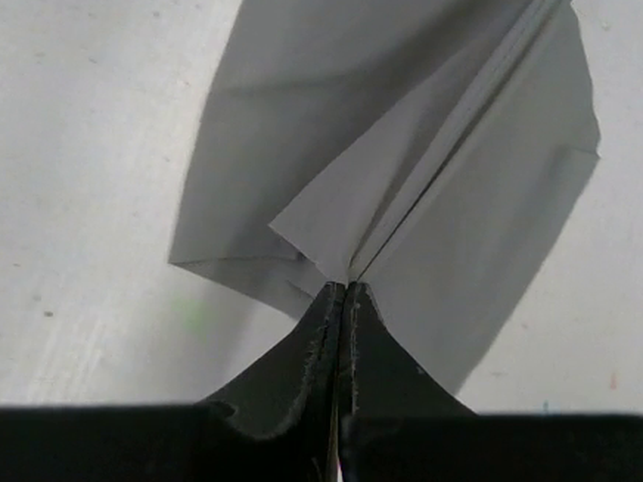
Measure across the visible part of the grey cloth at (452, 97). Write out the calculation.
Actual size ≈ 16.8 cm
Edges: (237, 20), (594, 148)
Apparent size = sqrt((594 - 237)^2 + (148 - 20)^2) = 379 px
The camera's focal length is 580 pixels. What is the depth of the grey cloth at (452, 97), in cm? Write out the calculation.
Distance = focal length * actual size / apparent size = 580 * 16.8 / 379 = 25.7 cm
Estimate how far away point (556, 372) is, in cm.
25.6
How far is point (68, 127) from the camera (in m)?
0.21
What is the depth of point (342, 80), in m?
0.24
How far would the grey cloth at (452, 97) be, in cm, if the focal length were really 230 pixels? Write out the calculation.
Distance = focal length * actual size / apparent size = 230 * 16.8 / 379 = 10.2 cm
